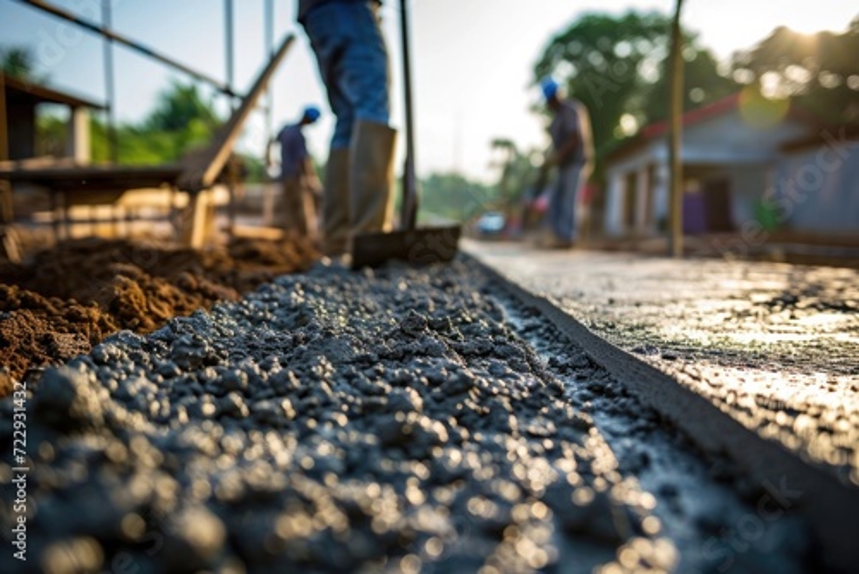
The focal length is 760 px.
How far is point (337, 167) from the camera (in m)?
3.586
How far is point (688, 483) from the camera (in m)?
1.675
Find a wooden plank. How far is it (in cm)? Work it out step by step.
Position in the image: (227, 133)
Edge pixels: (188, 189), (292, 36)
Size in the image = √((292 − 188)² + (189 − 36)²) = 185 px
Actual size ≈ 88.1 cm
Distance = focal length × actual size ÷ size in the image = 760 × 88.1 ÷ 185 = 361.9 cm
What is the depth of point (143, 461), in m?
1.594
